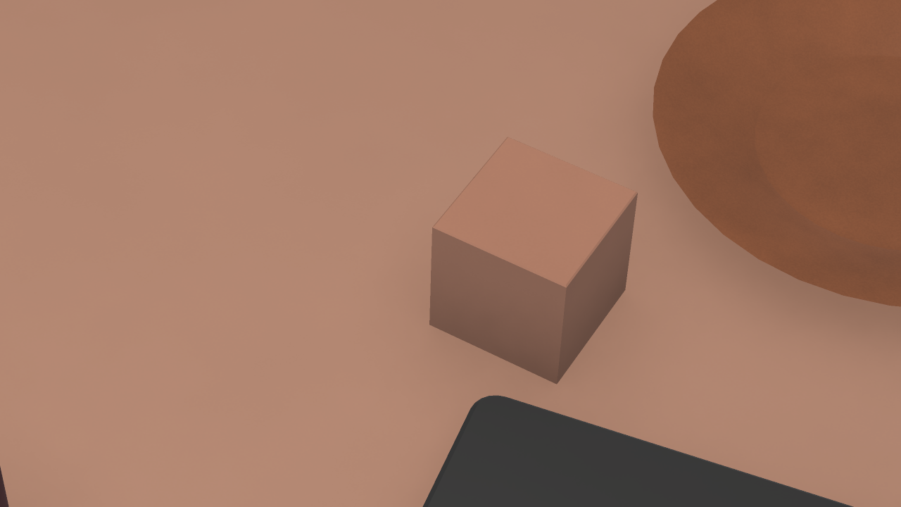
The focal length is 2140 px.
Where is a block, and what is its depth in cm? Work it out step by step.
Pixel: (531, 258)
Endpoints: (485, 350), (572, 165)
Size in pixels = √((572 - 485)² + (350 - 165)²) = 204 px
Physical size ≈ 7.0 cm
Depth = focal length × physical size / size in pixels = 2140 × 7.0 / 204 = 73.4 cm
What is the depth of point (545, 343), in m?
0.721
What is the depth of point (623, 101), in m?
0.829
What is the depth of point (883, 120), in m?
0.819
